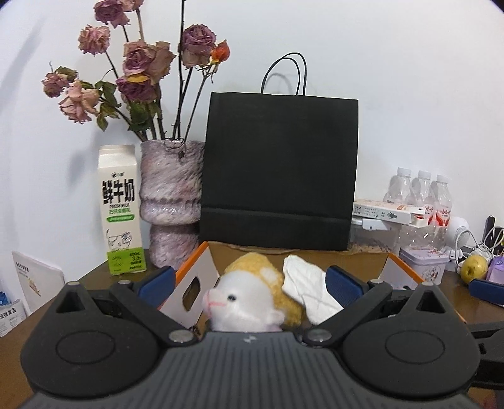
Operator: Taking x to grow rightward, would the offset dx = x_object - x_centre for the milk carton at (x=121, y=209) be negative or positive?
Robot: Negative
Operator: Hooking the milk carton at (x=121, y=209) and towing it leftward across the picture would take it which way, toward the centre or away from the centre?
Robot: Away from the centre
